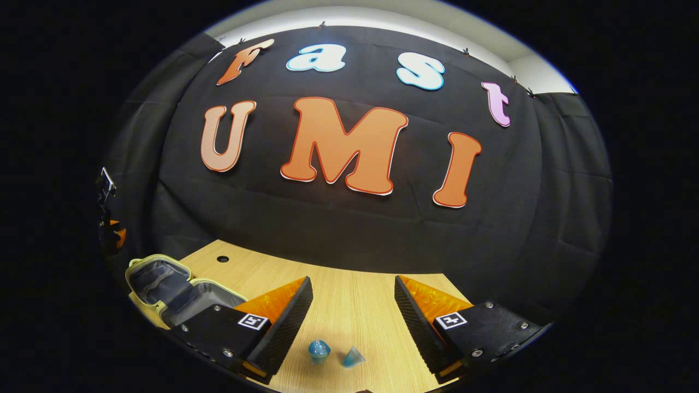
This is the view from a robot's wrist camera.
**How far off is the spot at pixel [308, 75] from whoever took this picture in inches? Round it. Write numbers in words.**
seventeen inches

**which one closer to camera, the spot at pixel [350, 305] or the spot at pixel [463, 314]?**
the spot at pixel [463, 314]

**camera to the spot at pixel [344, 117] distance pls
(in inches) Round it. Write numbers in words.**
nineteen inches

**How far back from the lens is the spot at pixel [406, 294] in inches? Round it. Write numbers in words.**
four inches

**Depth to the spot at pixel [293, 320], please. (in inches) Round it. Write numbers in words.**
three inches

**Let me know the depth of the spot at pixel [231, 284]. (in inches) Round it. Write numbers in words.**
sixteen inches

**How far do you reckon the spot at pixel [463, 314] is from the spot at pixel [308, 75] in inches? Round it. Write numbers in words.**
twenty-eight inches

